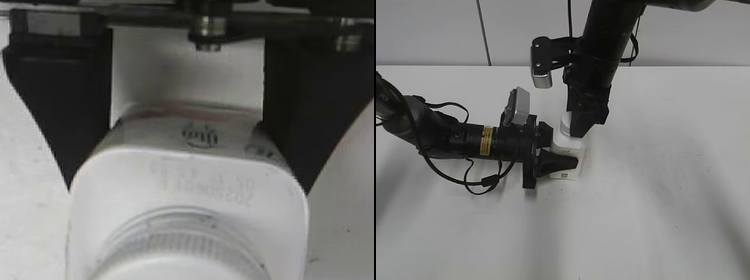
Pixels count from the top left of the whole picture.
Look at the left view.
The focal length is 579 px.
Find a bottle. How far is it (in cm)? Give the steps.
Pixel: (192, 180)
Opposite edges: (64, 260), (302, 276)
Apparent span = √((302 - 64)² + (276 - 260)²) = 239 px
Physical span ≈ 5.7 cm
Depth = focal length · physical span / apparent span = 579 · 5.7 / 239 = 13.8 cm
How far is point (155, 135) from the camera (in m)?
0.143
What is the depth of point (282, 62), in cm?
16.3
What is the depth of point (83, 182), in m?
0.134
